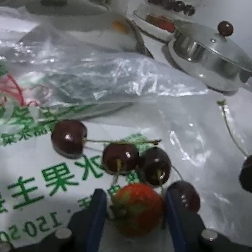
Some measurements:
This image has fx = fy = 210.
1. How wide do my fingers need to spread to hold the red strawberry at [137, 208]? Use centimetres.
3.3
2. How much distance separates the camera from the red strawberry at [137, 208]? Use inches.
4.5
